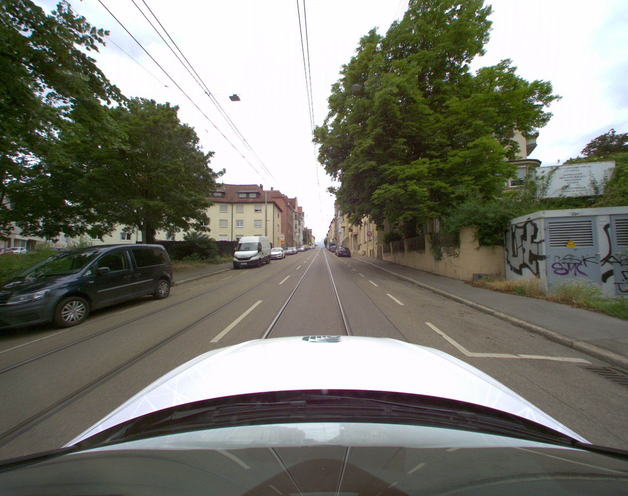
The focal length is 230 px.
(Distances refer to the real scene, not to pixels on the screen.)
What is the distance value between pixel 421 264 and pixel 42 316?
566 inches

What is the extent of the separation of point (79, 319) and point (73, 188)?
1418 centimetres

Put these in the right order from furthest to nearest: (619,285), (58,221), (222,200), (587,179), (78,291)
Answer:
(222,200) > (58,221) > (587,179) > (619,285) > (78,291)

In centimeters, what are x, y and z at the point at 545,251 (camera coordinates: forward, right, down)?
(689, 665, 14)

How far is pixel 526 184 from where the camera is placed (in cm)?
910

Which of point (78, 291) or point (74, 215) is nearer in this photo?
point (78, 291)

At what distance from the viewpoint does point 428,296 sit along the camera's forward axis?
7780mm

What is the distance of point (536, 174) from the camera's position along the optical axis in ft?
27.9

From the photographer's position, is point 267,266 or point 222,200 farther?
point 222,200

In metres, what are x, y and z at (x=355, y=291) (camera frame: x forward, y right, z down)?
(7.96, 1.24, 1.51)

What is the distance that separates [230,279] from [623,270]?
1361 cm

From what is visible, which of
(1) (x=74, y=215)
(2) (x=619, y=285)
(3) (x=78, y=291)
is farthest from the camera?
(1) (x=74, y=215)

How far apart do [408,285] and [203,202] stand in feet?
43.4

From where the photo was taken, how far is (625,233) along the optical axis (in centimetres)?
642

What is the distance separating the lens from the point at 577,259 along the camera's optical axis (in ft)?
21.9

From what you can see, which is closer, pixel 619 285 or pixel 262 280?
pixel 619 285

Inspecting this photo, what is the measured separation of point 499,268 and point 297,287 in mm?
7796

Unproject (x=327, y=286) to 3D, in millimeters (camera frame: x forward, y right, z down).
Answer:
(9051, 352, 1519)

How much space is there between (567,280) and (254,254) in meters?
16.7

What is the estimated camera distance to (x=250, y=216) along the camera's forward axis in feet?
146

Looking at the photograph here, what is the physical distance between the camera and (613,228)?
655cm

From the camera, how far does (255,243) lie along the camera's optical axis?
20098mm

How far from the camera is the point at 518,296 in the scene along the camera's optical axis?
673cm
